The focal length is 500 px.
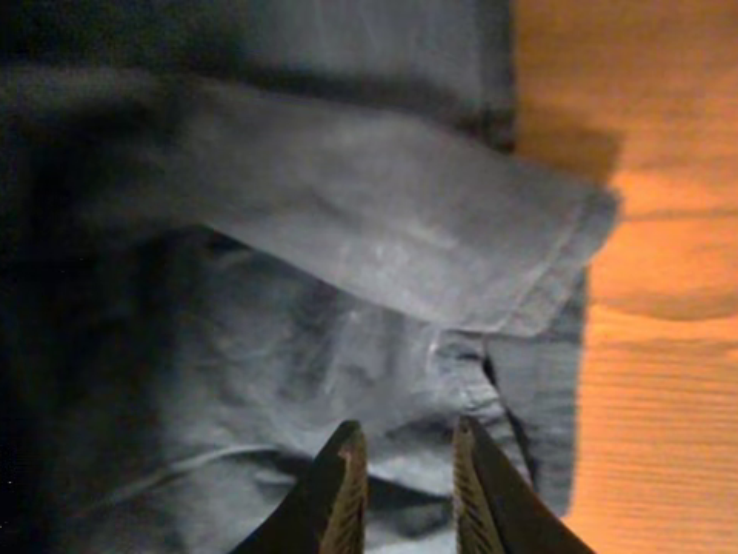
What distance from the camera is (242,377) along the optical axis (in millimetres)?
209

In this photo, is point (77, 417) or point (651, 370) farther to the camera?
point (77, 417)

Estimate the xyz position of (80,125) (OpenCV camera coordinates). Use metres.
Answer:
(-0.101, -0.053, 0.181)

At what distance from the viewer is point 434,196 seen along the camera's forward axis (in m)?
0.167

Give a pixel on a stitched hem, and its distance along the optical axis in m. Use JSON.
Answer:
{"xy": [541, 293], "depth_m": 0.174}

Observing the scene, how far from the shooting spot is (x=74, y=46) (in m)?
0.173

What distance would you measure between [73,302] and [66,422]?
0.056m

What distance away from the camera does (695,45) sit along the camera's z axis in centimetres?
14.7

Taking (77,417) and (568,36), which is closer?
(568,36)

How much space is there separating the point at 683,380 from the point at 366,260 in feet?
0.421

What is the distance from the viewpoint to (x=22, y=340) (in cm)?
21.6

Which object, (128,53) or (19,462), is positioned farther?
(19,462)

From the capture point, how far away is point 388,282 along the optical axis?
18.3cm

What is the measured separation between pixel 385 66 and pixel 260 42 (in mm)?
41

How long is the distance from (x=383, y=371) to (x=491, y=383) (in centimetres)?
4.2

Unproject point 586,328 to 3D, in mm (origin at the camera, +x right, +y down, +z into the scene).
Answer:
(81, 19, 179)

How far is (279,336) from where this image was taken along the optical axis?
0.201 m

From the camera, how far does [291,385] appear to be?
0.675 ft
